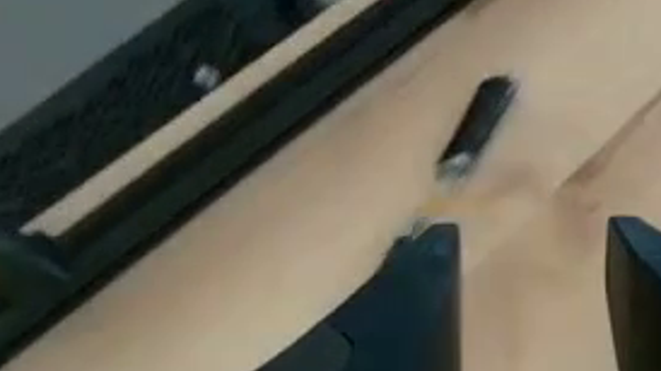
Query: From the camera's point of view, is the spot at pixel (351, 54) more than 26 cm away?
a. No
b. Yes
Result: b
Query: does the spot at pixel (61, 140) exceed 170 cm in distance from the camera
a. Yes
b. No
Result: b
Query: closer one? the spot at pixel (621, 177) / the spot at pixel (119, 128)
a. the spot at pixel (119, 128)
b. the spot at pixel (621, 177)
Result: b
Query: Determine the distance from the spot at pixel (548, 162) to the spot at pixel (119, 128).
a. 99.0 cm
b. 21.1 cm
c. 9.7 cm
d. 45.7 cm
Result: d
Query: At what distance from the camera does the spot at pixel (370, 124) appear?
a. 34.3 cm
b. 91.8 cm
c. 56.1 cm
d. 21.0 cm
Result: a
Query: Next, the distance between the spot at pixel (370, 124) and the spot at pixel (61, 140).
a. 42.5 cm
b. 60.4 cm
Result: a
